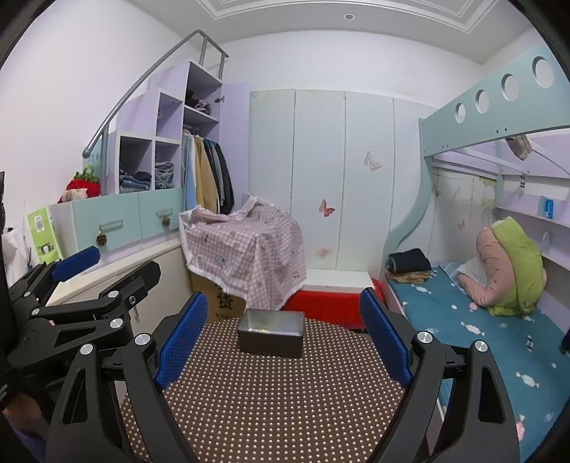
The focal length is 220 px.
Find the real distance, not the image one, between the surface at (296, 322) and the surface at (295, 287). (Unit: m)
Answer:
1.03m
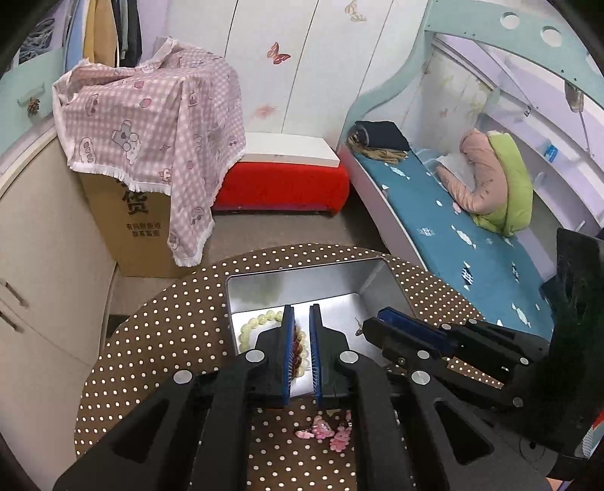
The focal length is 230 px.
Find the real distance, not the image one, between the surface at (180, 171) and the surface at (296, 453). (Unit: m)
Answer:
0.60m
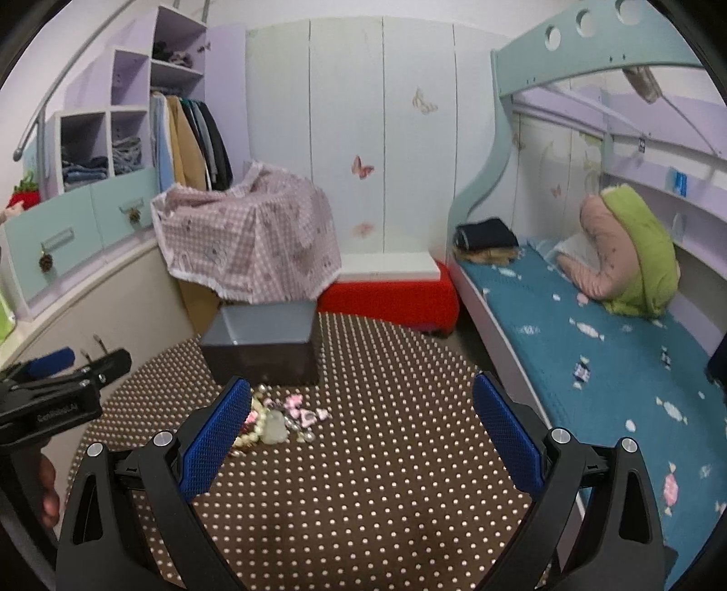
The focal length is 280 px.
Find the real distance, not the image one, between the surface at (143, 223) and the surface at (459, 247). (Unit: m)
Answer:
1.51m
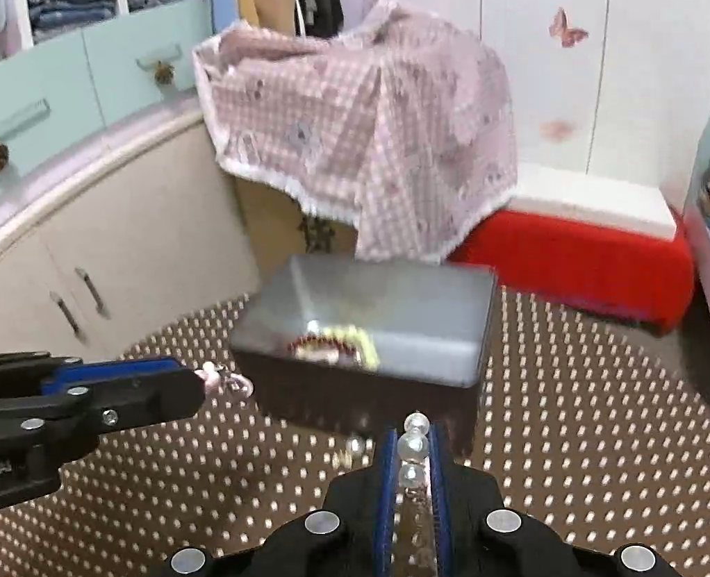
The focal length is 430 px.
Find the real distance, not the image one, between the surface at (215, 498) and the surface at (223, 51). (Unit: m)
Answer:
0.94m
